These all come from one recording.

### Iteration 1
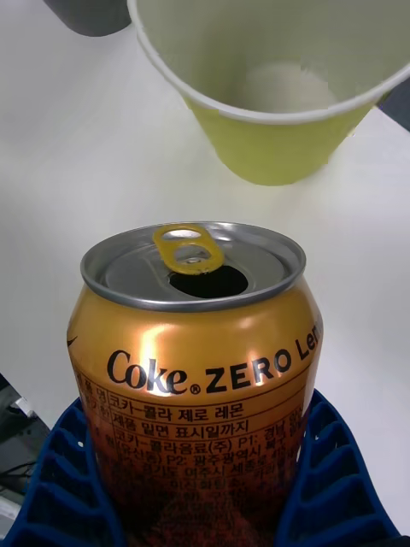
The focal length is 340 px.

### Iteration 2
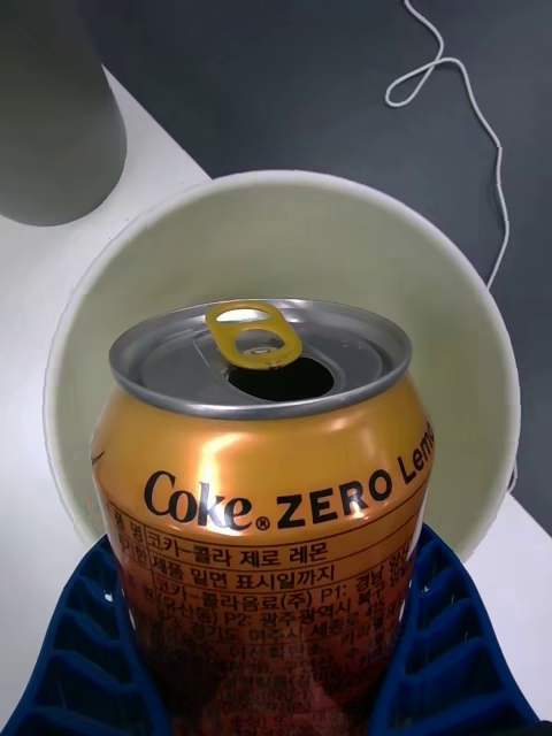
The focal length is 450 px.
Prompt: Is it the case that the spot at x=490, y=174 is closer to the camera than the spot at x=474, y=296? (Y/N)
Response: N

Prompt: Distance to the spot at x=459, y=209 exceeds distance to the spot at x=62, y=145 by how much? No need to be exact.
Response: The spot at x=459, y=209 sits 30 inches further back.

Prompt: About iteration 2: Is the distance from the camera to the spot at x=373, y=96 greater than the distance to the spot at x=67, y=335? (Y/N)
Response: Y

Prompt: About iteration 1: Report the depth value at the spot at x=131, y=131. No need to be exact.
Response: The depth is 19 inches.

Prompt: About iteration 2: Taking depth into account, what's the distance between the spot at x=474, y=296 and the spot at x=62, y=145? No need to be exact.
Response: They're about 12 inches apart.

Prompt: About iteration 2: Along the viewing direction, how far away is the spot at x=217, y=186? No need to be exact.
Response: I'd estimate 8 inches.

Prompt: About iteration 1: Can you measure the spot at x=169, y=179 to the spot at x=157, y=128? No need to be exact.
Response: About 3 inches, straight-line.

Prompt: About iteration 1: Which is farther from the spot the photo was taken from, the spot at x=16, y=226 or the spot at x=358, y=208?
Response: The farther one is the spot at x=16, y=226.

